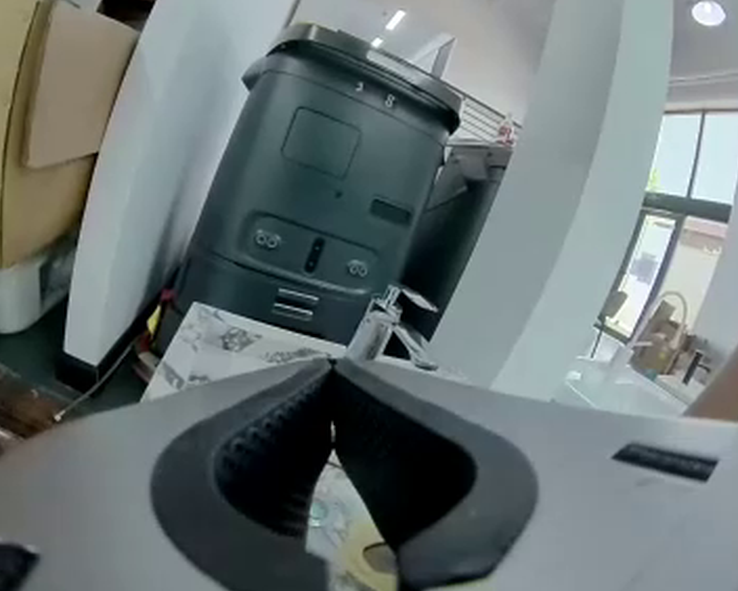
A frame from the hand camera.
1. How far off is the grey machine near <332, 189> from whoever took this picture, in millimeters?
Around 676mm.
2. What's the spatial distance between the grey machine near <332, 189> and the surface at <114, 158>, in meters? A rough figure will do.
About 0.47m.
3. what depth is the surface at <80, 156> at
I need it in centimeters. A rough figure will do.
It's roughly 40cm from the lens.
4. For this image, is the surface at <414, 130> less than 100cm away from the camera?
Yes
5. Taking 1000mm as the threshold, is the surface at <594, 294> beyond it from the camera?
No
